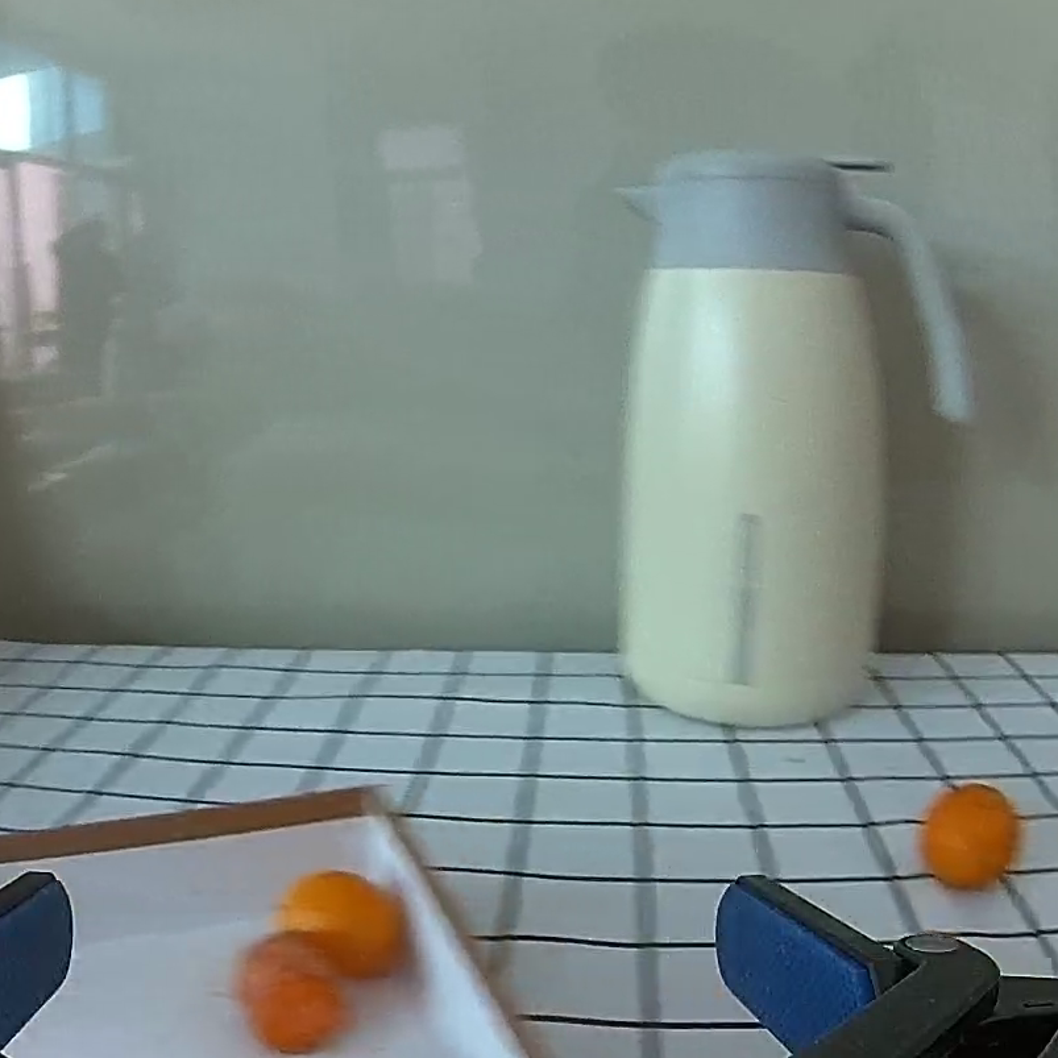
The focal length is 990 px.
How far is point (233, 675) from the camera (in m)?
0.55
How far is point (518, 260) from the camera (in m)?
0.54
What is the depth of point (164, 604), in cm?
64.1
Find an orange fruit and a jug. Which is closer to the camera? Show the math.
Orange fruit: pixel (349, 916), depth ≈ 27.9 cm
Jug: pixel (752, 403), depth ≈ 40.6 cm
Comparison: 27.9 < 40.6
Closer: orange fruit
